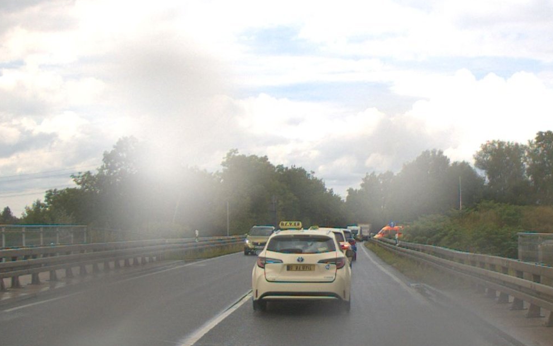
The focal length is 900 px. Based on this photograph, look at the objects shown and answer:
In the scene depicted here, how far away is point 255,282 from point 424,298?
18.6 feet

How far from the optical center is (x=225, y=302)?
18.2 m

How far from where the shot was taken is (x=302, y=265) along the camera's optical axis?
49.8 feet

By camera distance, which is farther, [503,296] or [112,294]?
[112,294]

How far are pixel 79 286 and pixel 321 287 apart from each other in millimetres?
8649

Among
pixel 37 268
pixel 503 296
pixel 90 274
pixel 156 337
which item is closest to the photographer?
pixel 156 337

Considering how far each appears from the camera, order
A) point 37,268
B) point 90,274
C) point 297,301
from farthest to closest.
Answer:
point 90,274
point 37,268
point 297,301

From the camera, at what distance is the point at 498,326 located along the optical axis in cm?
1300

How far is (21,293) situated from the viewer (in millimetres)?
18924

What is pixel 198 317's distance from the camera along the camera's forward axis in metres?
15.0

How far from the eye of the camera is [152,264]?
32.8 meters

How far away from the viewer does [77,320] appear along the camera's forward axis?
1441 cm

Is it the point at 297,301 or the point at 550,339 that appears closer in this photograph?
the point at 550,339

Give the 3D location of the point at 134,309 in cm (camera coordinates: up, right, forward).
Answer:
(-234, -255, 1634)

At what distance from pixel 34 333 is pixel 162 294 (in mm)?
7370

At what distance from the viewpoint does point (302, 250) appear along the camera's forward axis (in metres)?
15.2

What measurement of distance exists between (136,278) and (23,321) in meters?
11.8

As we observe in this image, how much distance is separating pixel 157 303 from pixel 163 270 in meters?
12.1

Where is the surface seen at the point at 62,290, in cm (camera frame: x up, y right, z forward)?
(-254, -482, 2073)

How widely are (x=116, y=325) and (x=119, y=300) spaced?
14.9ft

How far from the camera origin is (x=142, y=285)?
22870 mm

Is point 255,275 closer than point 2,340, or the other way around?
point 2,340

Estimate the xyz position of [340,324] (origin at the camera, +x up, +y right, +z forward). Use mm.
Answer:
(-2313, 1025, 14285)
